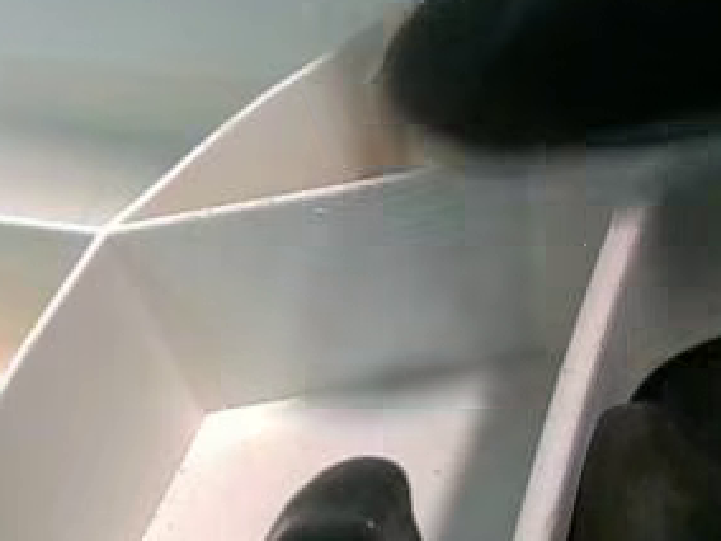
[INFO] the point at 699,527 z-depth: 0.072 m
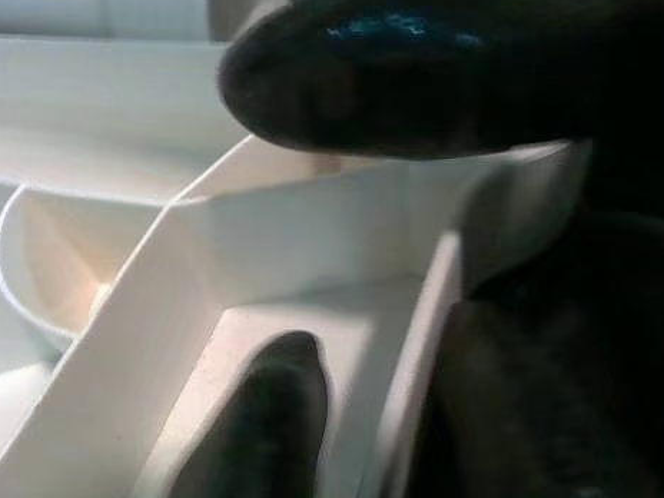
[INFO] the point at 417,10 z-depth: 0.070 m
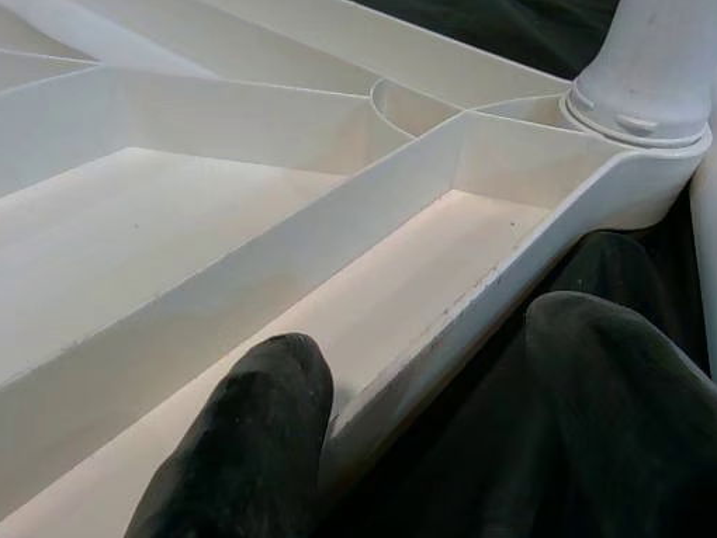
[INFO] the point at 466,378 z-depth: 0.136 m
